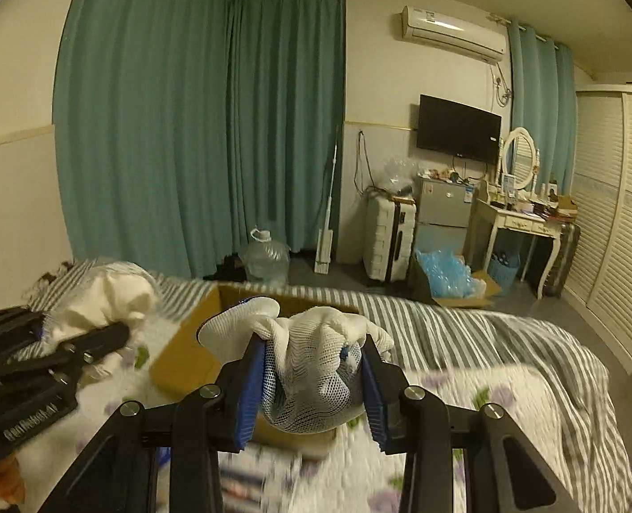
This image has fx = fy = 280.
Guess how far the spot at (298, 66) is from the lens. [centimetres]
175.5
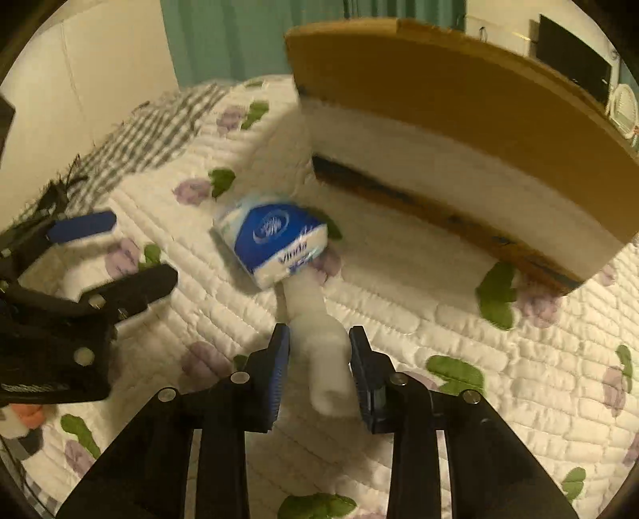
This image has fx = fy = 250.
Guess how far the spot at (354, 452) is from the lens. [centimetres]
9.5
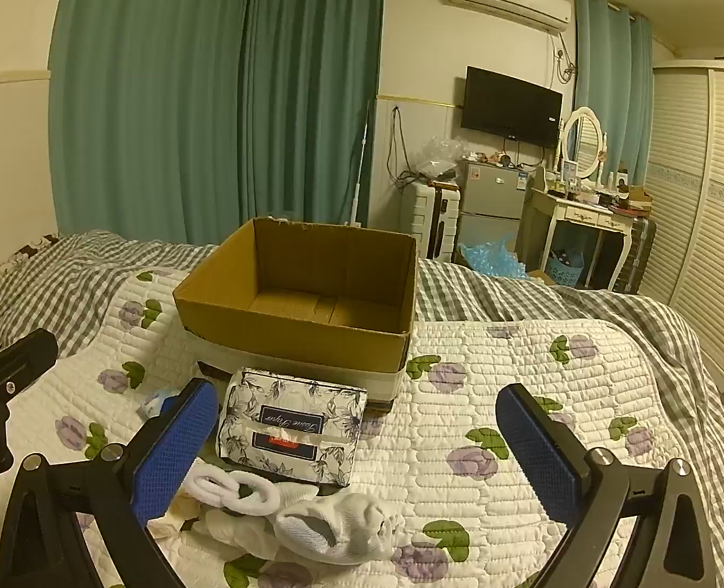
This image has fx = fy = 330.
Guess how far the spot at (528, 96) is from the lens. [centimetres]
173.9
